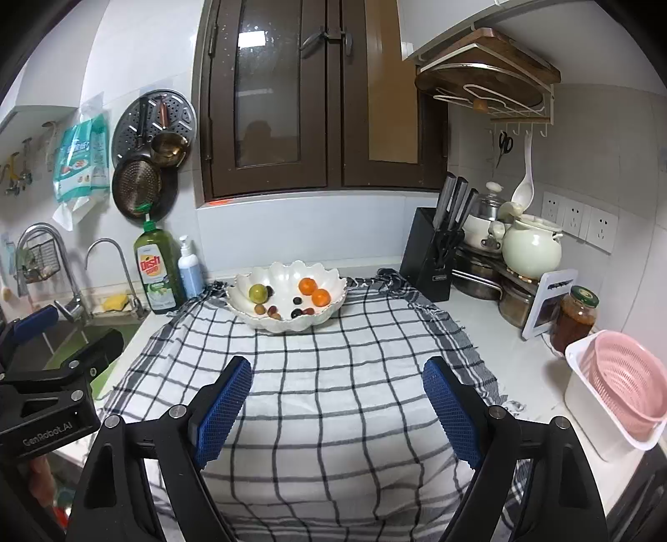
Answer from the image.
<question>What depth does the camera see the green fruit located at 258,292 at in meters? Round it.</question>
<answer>It's about 0.61 meters away.</answer>
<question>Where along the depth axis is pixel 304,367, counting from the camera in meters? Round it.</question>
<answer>Estimated at 0.45 meters.</answer>
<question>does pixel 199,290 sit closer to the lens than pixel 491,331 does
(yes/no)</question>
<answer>no</answer>
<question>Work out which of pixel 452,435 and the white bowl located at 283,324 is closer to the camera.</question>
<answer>The nearer one is pixel 452,435.</answer>
